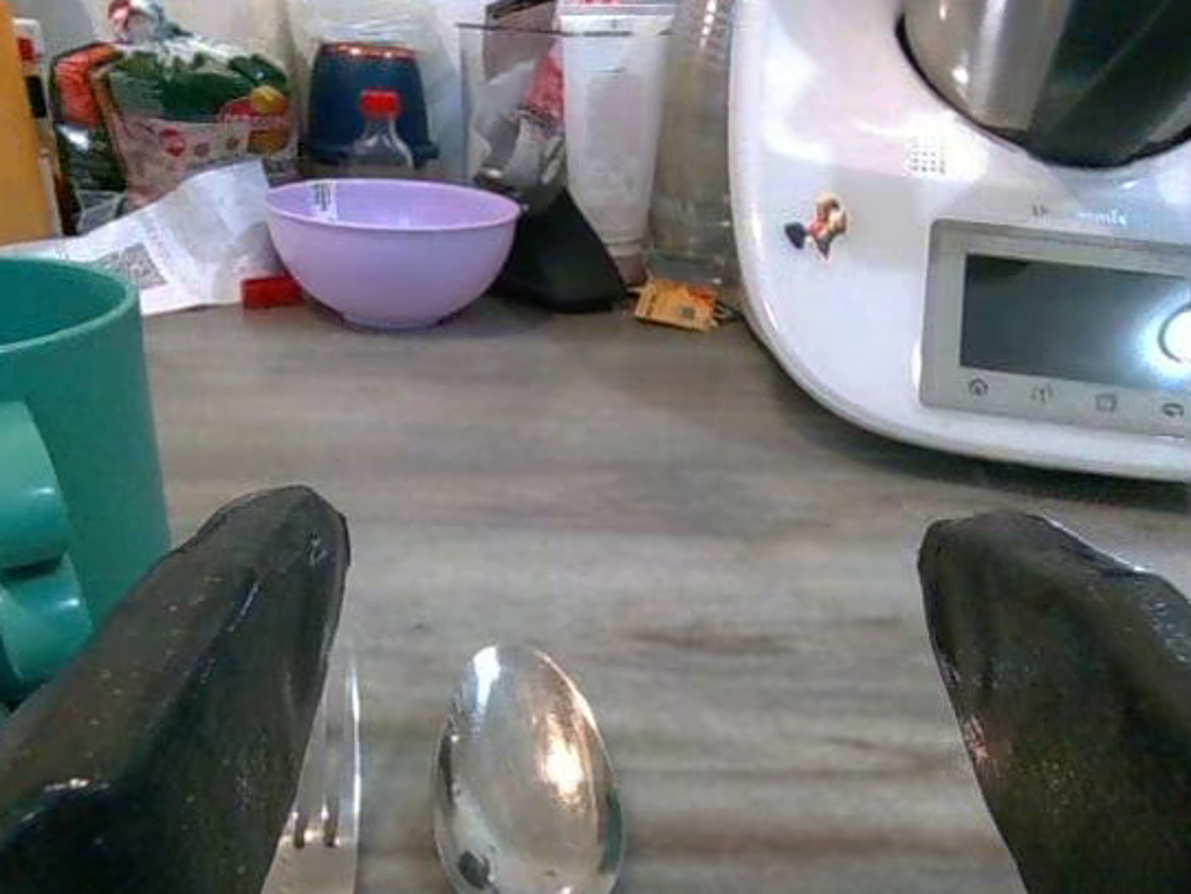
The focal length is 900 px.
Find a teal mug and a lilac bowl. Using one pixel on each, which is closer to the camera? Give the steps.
Teal mug: pixel (5, 483), depth ≈ 17.1 cm
Lilac bowl: pixel (397, 254), depth ≈ 45.8 cm
Compare the depths: 17.1 < 45.8
Closer to the camera: teal mug
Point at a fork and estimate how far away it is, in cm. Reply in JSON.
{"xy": [309, 892], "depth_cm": 17.8}
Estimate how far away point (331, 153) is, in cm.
57.9
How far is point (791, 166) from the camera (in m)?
0.403
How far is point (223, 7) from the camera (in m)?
0.632
